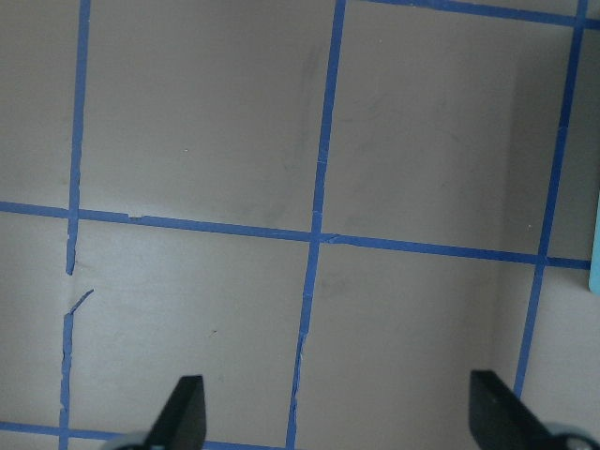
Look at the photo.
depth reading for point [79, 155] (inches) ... 17.2
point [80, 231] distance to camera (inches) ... 17.6
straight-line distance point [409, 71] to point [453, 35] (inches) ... 2.2
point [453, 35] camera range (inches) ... 16.9
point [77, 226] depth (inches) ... 17.5
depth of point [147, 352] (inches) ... 18.3
